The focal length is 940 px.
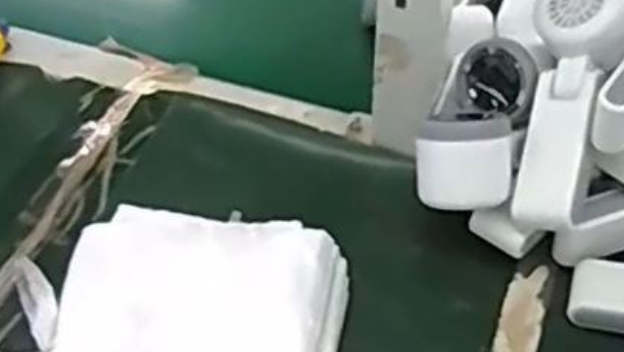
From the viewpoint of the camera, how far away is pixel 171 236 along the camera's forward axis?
57.3 centimetres

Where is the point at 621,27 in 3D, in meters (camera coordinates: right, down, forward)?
(0.187, -0.090, 0.561)

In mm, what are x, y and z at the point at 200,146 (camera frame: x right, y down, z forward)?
(-77, -20, 663)

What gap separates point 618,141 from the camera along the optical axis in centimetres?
54.9

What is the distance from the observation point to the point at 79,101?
70.9 cm

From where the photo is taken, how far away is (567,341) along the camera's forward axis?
555 millimetres

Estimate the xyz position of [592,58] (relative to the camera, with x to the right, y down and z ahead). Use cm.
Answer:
(17.2, -7.2, 56.9)

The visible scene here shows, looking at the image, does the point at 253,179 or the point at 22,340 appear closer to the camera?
the point at 22,340

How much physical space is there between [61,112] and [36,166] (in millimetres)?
53

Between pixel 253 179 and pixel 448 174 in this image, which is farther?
pixel 253 179

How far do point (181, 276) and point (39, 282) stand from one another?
0.077 m

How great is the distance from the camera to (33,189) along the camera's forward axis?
2.148ft

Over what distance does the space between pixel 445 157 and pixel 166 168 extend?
0.663 feet

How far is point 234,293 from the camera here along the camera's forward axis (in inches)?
21.02

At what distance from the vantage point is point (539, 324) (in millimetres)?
565

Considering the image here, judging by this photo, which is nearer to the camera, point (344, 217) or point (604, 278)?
point (604, 278)

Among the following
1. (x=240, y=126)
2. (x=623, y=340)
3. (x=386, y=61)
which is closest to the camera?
(x=623, y=340)

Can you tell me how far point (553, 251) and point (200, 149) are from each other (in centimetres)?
25.2

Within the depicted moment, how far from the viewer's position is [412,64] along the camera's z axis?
0.603 meters

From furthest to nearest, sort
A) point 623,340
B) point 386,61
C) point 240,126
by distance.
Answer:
1. point 240,126
2. point 386,61
3. point 623,340

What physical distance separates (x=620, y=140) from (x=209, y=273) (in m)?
0.255

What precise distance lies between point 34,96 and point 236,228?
0.768 feet

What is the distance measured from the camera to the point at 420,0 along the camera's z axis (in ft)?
1.882
